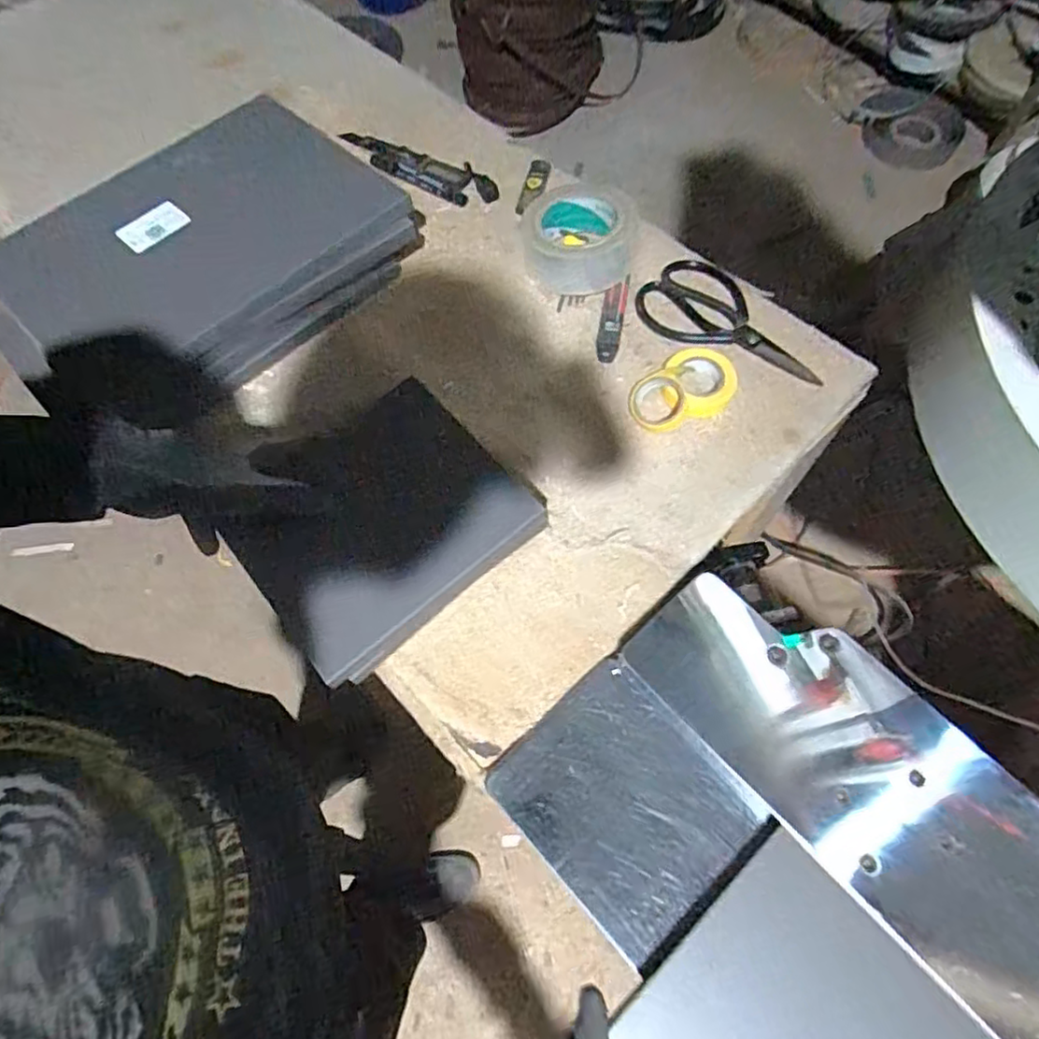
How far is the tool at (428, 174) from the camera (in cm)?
75.6
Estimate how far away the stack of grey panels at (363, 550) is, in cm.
52.3
